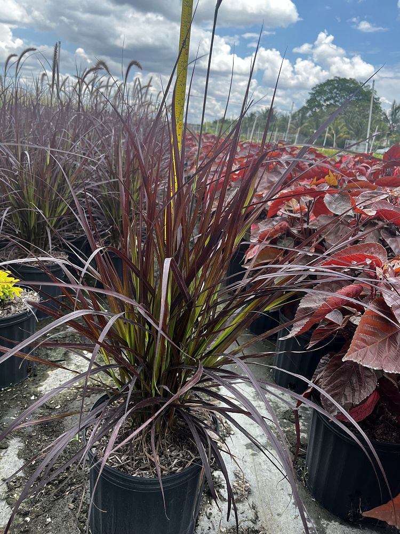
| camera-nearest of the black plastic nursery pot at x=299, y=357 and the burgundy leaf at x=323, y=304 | The burgundy leaf. |
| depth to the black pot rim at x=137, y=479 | 1.13 metres. |
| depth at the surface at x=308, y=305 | 1.32 metres. |
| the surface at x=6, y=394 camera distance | 1.72 metres. |
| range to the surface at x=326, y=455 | 1.38 metres. |
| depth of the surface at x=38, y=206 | 2.16 metres. |
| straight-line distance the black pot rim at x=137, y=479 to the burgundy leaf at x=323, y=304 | 0.54 metres. |
